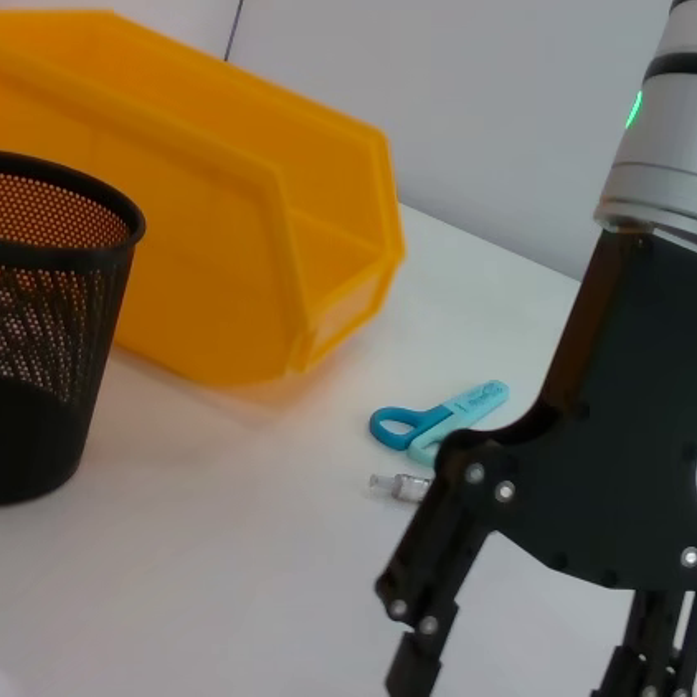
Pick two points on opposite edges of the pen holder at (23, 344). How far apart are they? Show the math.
Real span ≈ 12.7 cm
Opposite edges: (23, 156), (23, 499)
Apparent span = 499 - 156 = 343 px
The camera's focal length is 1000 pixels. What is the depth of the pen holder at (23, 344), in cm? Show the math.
Distance from the camera = focal length · real span / apparent span = 1000 · 12.7 / 343 = 37.0 cm
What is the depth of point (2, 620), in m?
0.32
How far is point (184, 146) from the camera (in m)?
0.43
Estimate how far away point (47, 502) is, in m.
0.37
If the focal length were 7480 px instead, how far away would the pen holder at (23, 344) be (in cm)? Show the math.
Distance from the camera = focal length · real span / apparent span = 7480 · 12.7 / 343 = 277.0 cm
